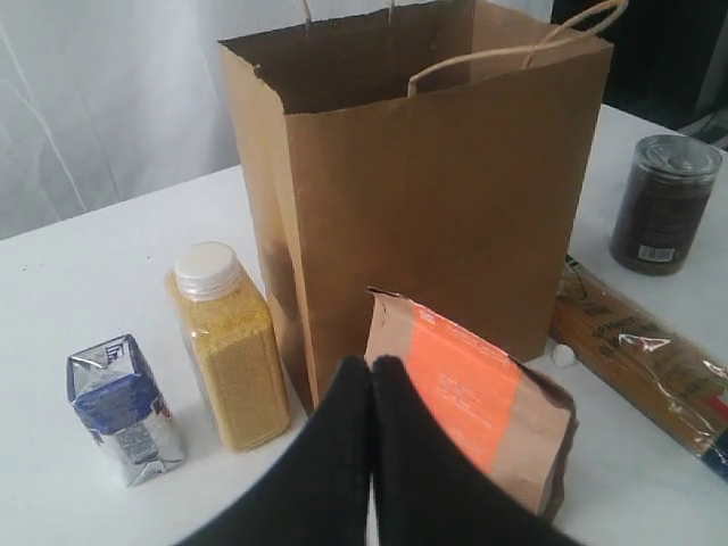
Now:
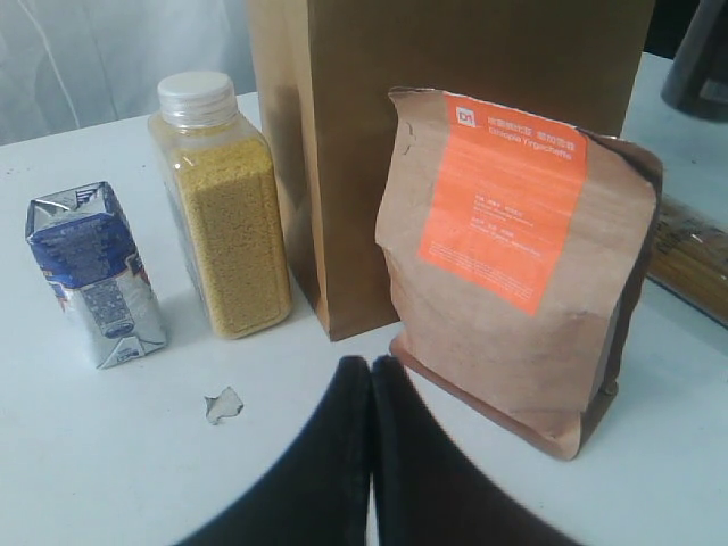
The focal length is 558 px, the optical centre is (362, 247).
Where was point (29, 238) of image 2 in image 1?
[72, 402]
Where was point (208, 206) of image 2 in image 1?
[219, 362]
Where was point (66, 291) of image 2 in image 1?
[102, 435]
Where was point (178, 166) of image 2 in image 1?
[194, 335]
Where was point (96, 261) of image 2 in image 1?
[127, 411]
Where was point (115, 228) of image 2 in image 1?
[142, 384]
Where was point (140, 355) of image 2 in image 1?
[163, 472]
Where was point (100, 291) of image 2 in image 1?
[130, 432]
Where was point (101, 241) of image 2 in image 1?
[131, 397]
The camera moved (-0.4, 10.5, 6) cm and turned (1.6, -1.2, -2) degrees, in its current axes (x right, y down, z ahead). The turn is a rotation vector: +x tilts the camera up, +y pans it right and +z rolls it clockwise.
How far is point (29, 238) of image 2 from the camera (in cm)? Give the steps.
Same point in image 1: (72, 402)
Lens distortion: small
Without the rotation = (72, 402) rotated by (-1.6, 1.2, 2) degrees = (79, 407)
Parallax in y = 407 - 238 = 169 px
Pixels from centre = 407 - 247 = 160 px
Depth = (focal length * move down - pixels from centre * move ahead) / parallax = (558 * 10.5 - 160 * 6) / 169 = (5859 - 960) / 169 = 4899 / 169 = 29.0 cm
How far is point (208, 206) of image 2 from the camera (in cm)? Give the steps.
Same point in image 1: (219, 362)
Lens distortion: small
Without the rotation = (219, 362) rotated by (-1.6, 1.2, 2) degrees = (226, 373)
Parallax in y = 373 - 206 = 167 px
Pixels from centre = 373 - 247 = 126 px
Depth = (focal length * move down - pixels from centre * move ahead) / parallax = (558 * 10.5 - 126 * 6) / 167 = (5859 - 756) / 167 = 5103 / 167 = 30.6 cm
